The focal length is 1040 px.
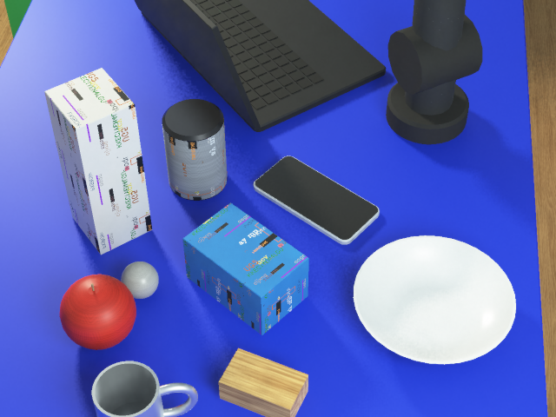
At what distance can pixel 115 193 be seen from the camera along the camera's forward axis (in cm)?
117.9

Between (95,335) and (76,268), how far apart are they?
14.7 centimetres

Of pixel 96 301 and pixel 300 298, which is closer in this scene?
pixel 96 301

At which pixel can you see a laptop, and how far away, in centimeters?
(265, 53), 147.0 centimeters

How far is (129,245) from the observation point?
1.24 meters

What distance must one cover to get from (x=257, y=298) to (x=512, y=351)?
287 mm

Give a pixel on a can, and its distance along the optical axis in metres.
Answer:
[195,148], 1.222 metres

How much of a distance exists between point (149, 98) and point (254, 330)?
1.376 feet

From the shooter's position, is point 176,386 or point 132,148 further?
point 132,148

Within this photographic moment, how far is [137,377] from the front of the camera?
1.05 metres

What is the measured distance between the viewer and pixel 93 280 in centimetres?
111.3

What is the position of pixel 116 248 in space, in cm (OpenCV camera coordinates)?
(-19.3, 4.7, 124.1)

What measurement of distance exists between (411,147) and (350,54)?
19.2 centimetres

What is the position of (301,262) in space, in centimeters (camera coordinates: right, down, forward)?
(2.6, 5.9, 113.4)

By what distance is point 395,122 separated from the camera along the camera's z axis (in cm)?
135.7

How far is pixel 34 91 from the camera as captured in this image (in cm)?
143.4

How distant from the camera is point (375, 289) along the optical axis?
1178 millimetres

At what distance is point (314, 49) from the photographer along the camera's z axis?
1.48 meters

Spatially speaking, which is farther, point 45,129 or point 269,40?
point 269,40
